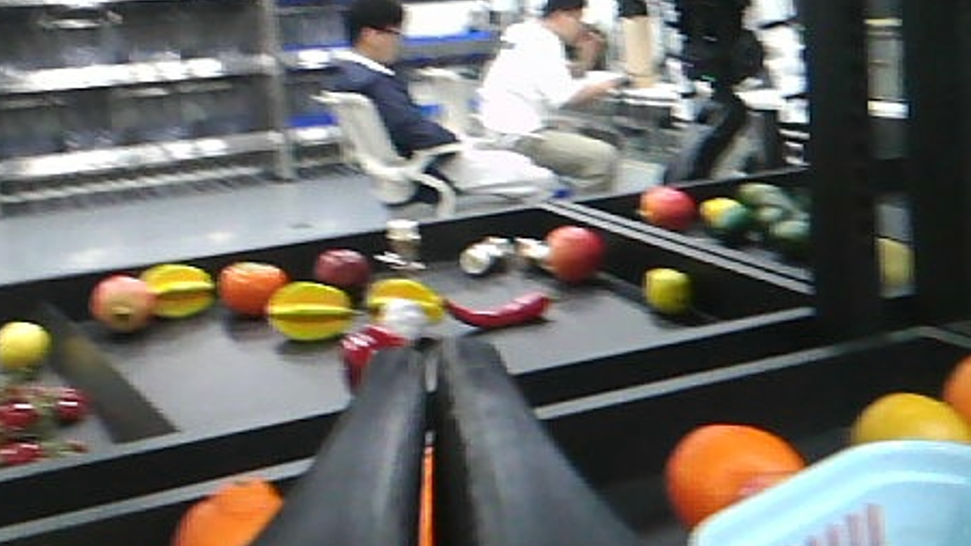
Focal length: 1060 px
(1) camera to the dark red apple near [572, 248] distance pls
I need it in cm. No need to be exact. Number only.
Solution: 147
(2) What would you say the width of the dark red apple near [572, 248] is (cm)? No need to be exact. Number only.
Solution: 8
